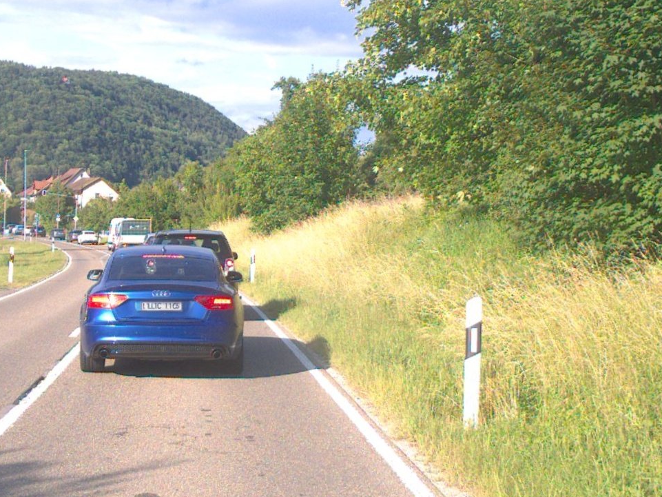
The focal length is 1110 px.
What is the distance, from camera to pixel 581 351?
10.1 m

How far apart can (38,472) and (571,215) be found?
11277mm

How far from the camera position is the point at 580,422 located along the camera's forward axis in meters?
8.14

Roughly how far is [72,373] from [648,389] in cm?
627

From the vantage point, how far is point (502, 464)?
23.4 ft

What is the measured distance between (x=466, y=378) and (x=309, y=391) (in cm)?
179

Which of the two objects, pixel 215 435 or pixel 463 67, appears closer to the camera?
pixel 215 435

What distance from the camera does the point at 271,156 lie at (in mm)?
63974

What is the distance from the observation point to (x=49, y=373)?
1197 centimetres

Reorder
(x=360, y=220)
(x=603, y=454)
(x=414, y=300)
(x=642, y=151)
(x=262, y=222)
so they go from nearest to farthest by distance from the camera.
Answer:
(x=603, y=454)
(x=642, y=151)
(x=414, y=300)
(x=360, y=220)
(x=262, y=222)

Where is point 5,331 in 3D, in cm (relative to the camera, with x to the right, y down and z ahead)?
(-506, 124, 1697)

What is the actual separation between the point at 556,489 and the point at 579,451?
0.81 meters

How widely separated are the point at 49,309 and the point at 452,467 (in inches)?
636

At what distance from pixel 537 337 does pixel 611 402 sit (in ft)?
10.6

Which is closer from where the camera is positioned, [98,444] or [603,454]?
[603,454]

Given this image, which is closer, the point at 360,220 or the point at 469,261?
the point at 469,261

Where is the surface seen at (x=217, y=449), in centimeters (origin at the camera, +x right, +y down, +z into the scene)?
(-81, 137, 795)

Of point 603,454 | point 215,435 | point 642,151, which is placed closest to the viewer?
point 603,454

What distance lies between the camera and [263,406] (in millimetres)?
10045

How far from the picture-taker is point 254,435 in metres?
8.55

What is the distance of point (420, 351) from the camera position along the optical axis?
1289 cm

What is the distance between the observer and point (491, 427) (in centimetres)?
817

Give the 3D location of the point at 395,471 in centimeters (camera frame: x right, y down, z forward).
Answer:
(42, 141, 744)
